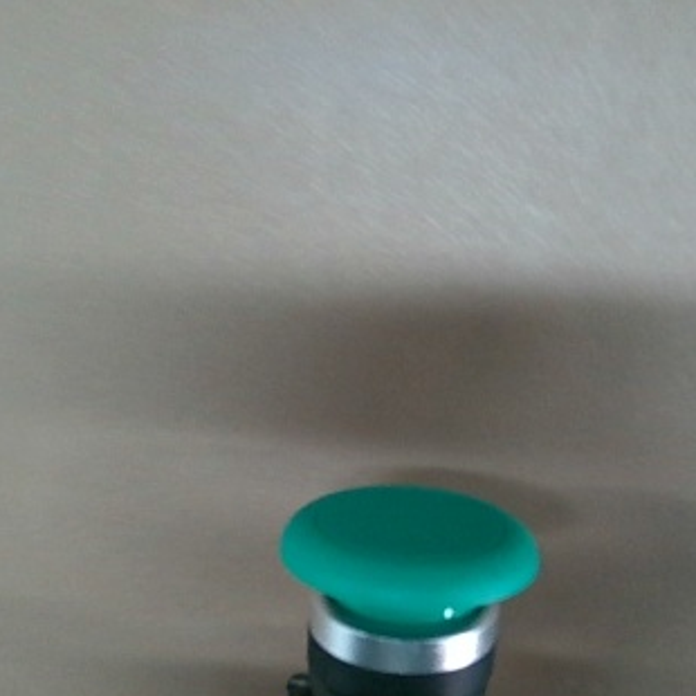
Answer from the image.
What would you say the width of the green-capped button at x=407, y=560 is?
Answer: Approximately 0.039m.
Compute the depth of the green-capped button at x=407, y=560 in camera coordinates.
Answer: Maybe 0.128m.
